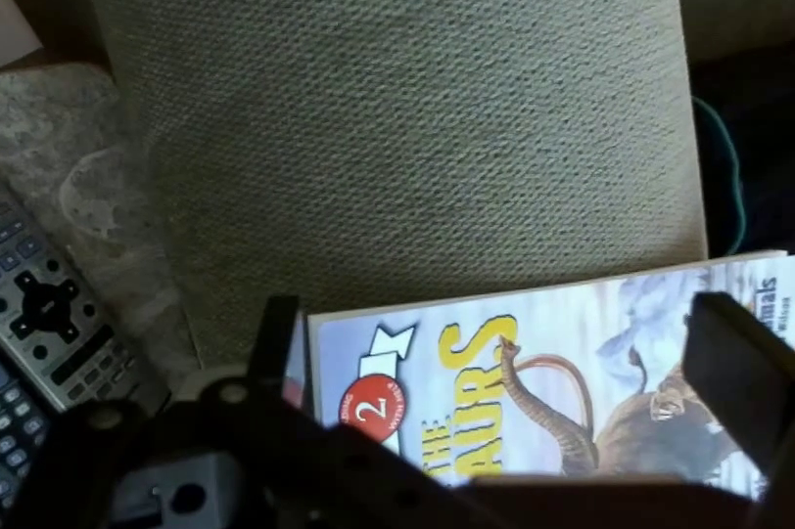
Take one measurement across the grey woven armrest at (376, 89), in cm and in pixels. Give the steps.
True size ≈ 23.5 cm
Edges: (136, 116), (683, 55)
Apparent size = √((683 - 136)² + (116 - 55)²) = 550 px
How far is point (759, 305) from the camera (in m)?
0.320
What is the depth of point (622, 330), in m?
0.292
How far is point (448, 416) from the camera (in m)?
0.267
